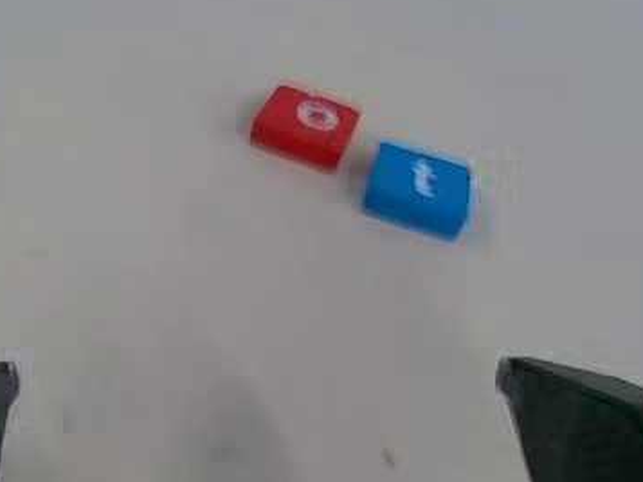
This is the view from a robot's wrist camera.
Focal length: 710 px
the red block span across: 0.032 meters
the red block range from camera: 0.253 meters
